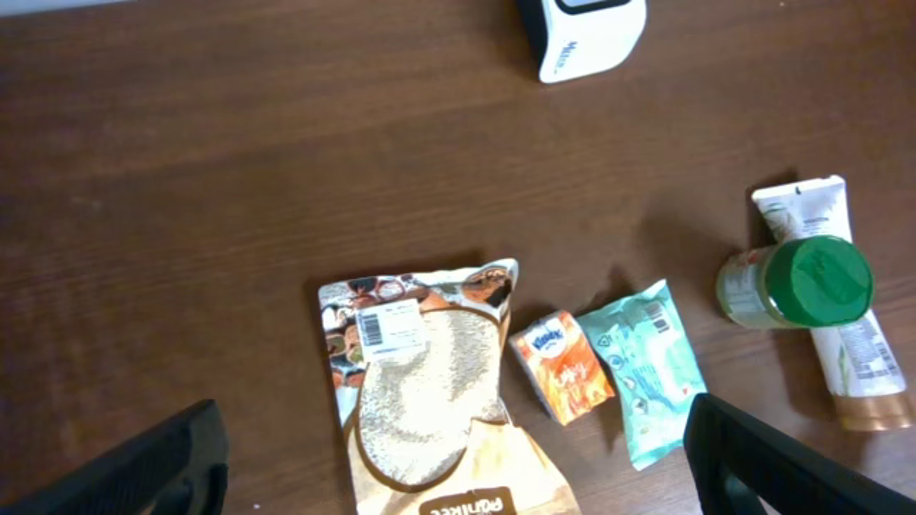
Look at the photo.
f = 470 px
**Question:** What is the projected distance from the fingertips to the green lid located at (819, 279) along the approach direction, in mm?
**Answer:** 219 mm

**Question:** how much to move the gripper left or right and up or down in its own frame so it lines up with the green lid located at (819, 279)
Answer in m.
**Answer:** right 0.259 m; down 0.086 m

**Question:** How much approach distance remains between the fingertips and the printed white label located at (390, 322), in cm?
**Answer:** 22.8 cm

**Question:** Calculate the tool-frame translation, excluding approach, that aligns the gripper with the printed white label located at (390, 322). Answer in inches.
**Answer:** left 2.1 in; down 5.1 in

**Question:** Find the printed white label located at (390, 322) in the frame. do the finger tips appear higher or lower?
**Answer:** lower

